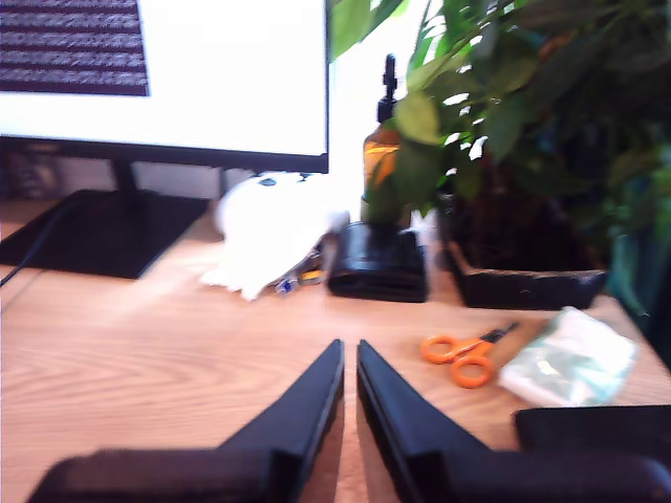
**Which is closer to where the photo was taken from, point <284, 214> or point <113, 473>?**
Point <113, 473>, by the look of it.

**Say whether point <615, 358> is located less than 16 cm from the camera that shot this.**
No

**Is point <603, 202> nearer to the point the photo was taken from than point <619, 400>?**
No

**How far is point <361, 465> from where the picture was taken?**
That's 28.8 cm.

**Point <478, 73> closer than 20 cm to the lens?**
No

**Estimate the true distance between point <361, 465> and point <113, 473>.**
Just about 25.9 cm.

